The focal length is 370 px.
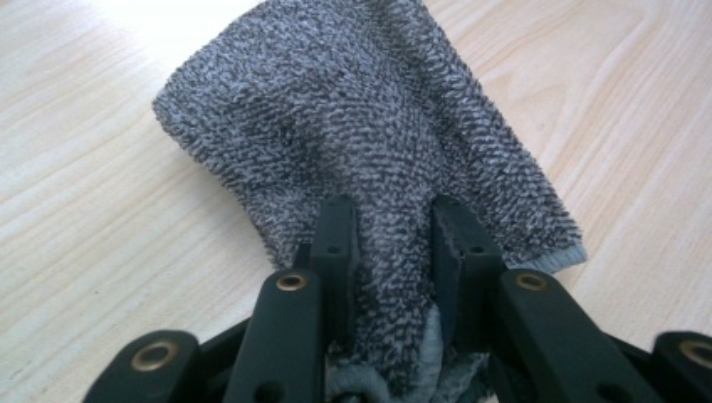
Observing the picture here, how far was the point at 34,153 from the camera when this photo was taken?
0.489 ft

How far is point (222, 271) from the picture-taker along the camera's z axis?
0.126 metres

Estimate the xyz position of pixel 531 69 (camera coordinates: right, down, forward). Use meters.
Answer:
(0.081, -0.061, 0.168)

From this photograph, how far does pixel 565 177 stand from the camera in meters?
0.142

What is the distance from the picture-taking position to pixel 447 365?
0.291 ft

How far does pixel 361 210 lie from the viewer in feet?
0.314

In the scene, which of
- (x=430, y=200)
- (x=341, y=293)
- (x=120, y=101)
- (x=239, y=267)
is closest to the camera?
(x=341, y=293)

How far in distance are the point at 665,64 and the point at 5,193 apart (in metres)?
0.289

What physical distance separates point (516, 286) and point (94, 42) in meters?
0.216

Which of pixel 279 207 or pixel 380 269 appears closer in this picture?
pixel 380 269

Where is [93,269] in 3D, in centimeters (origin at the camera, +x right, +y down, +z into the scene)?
(-9.2, 2.4, 12.7)

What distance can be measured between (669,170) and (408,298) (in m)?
0.129

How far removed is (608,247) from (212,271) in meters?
0.140

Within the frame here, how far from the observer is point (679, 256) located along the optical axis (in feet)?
0.417

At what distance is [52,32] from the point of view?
0.182m

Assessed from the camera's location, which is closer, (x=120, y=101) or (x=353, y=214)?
(x=353, y=214)

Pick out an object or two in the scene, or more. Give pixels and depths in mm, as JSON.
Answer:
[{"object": "grey cloth", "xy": [361, 151], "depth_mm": 98}]

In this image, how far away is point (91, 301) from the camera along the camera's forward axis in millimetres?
122
